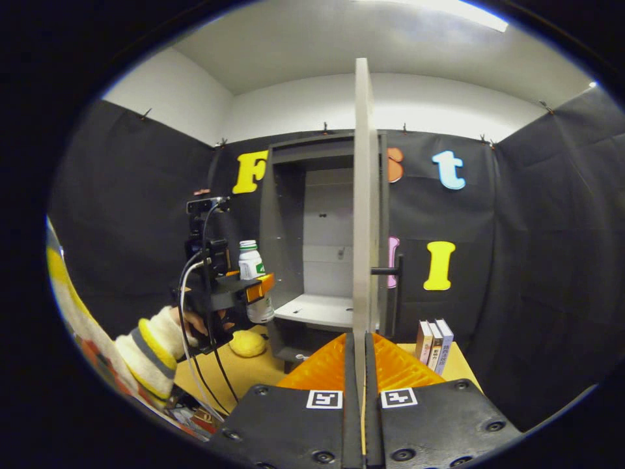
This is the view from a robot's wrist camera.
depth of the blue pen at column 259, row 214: not in frame
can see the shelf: yes
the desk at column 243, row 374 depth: 572 millimeters
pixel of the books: column 436, row 342
